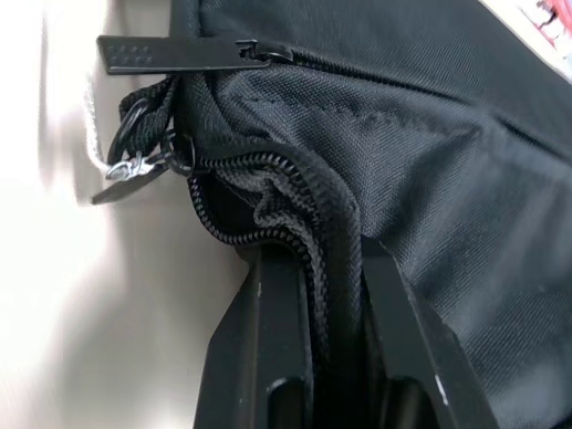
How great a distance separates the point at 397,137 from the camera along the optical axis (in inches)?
4.65

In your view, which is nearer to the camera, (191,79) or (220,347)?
(220,347)

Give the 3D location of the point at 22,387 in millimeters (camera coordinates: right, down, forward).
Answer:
(-56, 37, 92)

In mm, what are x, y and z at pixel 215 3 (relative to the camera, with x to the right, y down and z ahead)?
(-19, -57, 116)

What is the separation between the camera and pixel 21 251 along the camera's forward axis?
10.0cm

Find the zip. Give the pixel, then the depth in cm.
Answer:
[291, 171], 7.4 cm

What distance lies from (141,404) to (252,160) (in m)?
0.066

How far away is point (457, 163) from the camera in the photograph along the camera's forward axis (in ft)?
0.426

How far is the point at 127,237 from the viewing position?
0.376ft

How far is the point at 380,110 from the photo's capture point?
11.8 cm

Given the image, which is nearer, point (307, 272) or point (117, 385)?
point (307, 272)

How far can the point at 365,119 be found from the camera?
0.114 m

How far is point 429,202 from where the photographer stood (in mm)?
117

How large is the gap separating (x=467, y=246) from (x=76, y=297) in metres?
0.103

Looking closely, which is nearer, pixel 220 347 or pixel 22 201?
pixel 220 347

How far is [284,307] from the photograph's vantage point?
0.063 meters

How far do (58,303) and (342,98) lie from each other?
0.281 feet

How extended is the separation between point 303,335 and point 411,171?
0.071 metres
